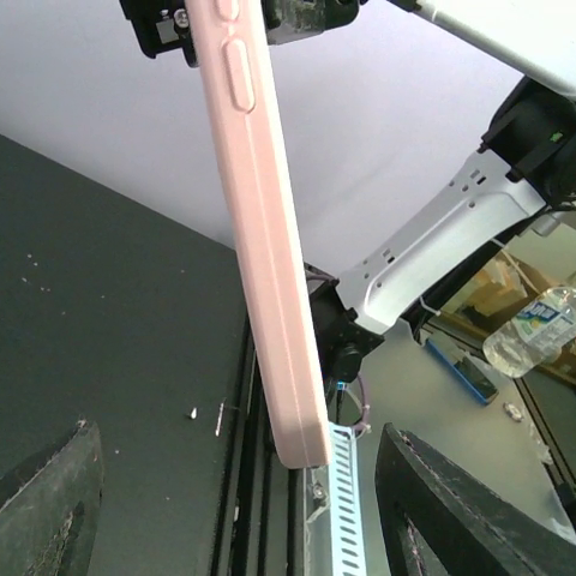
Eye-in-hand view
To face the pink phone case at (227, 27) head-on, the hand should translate 3 mm left and 77 mm up.
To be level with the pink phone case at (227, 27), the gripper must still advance 16 mm.
